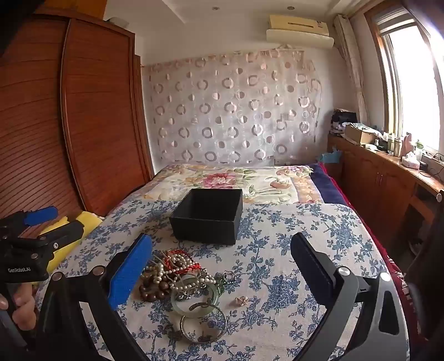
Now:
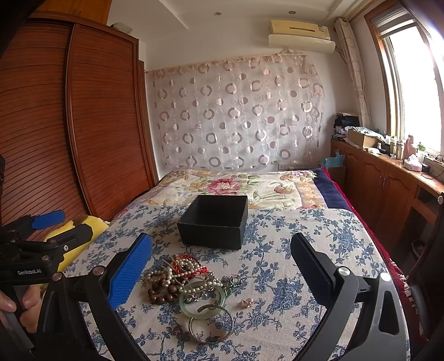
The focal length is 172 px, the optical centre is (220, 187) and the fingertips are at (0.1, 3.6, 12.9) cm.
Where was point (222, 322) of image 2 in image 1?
[215, 321]
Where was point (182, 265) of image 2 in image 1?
[174, 261]
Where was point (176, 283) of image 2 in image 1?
[167, 280]
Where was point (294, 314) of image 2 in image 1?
[291, 313]
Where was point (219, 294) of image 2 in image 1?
[211, 291]
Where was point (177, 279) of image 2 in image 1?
[168, 276]
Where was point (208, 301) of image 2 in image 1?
[200, 299]
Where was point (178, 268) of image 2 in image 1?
[169, 264]
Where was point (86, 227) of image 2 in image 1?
[78, 224]
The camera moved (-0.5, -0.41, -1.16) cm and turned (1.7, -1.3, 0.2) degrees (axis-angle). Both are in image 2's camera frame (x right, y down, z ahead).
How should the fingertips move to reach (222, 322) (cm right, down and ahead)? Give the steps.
Same point in image 1: (215, 321)
Lens distortion: too large to triangulate
Estimated depth ≈ 18.0 cm
Right of the camera ≈ 0.2 cm
Down from the camera ≈ 18.5 cm
From the fingertips = (right, down, depth) - fingertips = (0.2, 18.5, 18.0) - (0.1, 3.6, 12.9) = (0.1, 14.9, 5.1) cm
Between the fingers? no
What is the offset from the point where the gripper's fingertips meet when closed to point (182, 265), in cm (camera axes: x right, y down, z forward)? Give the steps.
Same point in image 1: (174, 261)
Lens distortion: small
Corrected for the turn = (174, 261) rotated by (-1.7, 1.3, -0.2) degrees = (178, 267)
Parallax in x = 178 - 182 = -4 px, too small to triangulate
Estimated depth ≈ 26.3 cm
Right of the camera ≈ -6.5 cm
Down from the camera ≈ 13.2 cm
From the fingertips = (right, down, depth) - fingertips = (-6.5, 13.2, 26.3) - (0.1, 3.6, 12.9) = (-6.6, 9.6, 13.4) cm
Between the fingers? no
